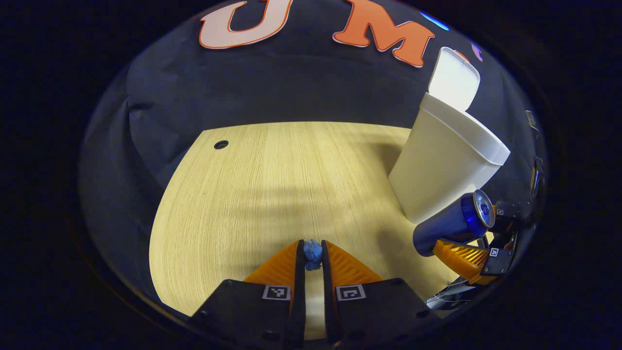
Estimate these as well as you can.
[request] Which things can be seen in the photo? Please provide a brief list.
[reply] Table, bin, can, grippers, small crumpled object, wall letters
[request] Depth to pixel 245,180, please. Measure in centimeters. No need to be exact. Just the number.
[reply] 30
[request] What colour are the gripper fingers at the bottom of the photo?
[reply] Orange and black
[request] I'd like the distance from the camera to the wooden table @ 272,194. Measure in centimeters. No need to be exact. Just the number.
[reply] 28
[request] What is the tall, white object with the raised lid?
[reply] It appears to be a bin with its lid open.
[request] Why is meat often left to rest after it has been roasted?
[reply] Resting allows the juices to redistribute, so that less liquid is lost when the meat is carved.
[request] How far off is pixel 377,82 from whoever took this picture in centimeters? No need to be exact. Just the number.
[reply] 37
